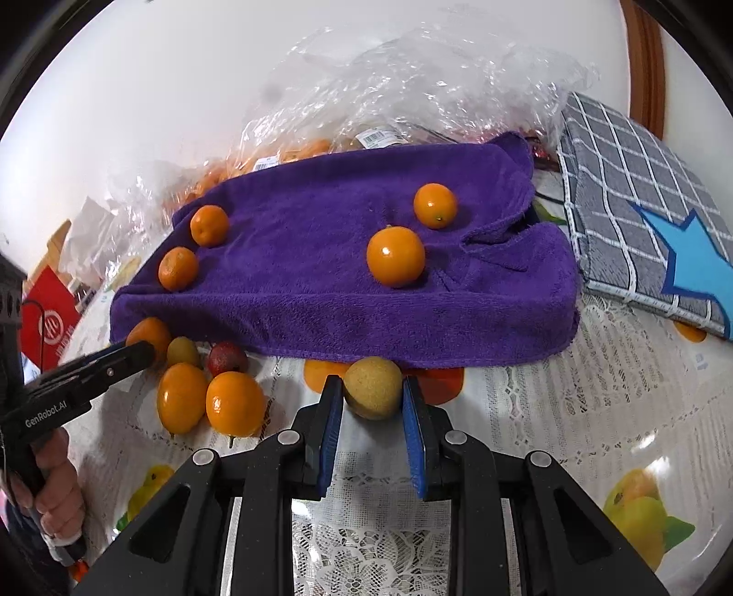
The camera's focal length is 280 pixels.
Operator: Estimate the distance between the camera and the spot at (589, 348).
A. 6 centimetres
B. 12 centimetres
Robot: B.
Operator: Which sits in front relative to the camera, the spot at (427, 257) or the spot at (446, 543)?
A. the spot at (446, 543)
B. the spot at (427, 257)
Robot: A.
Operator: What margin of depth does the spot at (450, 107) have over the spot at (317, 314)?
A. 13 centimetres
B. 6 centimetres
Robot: A.
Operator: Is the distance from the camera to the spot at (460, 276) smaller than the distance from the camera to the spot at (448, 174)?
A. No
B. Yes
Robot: B.
